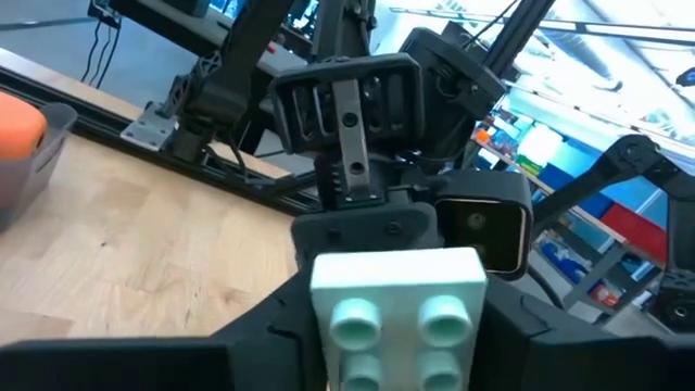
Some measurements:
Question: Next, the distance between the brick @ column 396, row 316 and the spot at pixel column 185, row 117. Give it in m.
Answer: 0.510 m

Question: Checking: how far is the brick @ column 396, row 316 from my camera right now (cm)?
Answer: 7.1 cm

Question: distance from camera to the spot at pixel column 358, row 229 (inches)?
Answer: 5.5 in

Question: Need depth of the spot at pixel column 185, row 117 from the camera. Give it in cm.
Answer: 49.7 cm

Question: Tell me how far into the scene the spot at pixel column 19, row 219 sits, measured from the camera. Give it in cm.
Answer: 31.2 cm

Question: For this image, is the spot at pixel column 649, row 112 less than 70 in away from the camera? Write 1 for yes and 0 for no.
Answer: 0

